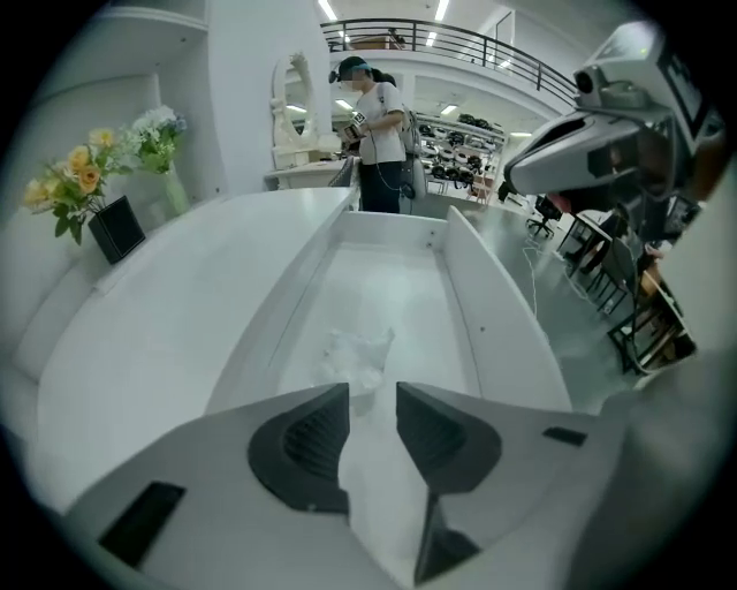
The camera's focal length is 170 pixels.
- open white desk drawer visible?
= Yes.
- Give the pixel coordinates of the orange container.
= Not visible.
